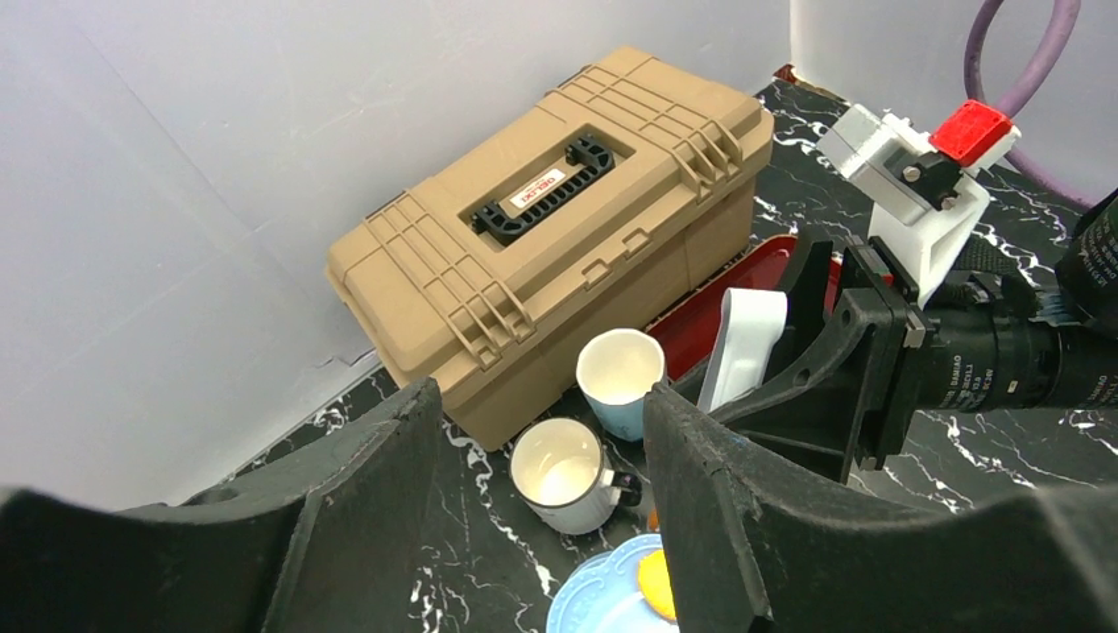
Set the gripper width for the white mug located at (568,482): how wide is it? Measure in cm.
To fit around the white mug located at (568,482), the fingers should spread 8.0 centimeters.

The black handle located at (588,154) to the tan toolbox located at (541,247), how far? Measure in cm.
The direct distance between the black handle located at (588,154) and the tan toolbox located at (541,247) works out to 12.2 centimeters.

Tell me how long the white mug located at (568,482) is, end to end. Measure in cm.
The maximum extent of the white mug located at (568,482) is roughly 11.4 centimeters.

Distance of the small white label located at (545,183) relative to the white mug located at (568,482)? Measure in cm.
The small white label located at (545,183) lies at a distance from the white mug located at (568,482) of about 28.9 centimeters.

